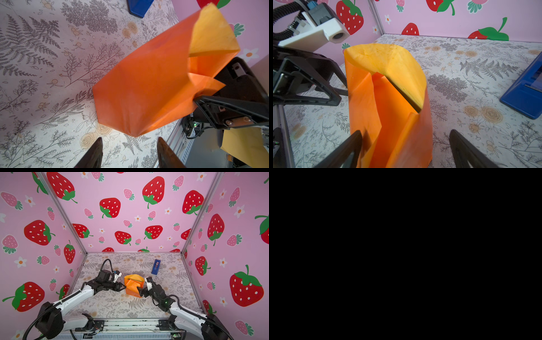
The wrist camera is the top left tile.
* **gripper advance to level with the metal plate at 238,120:** 40 millimetres
* **L/R of the metal plate at 238,120 w.r.t. gripper:** right
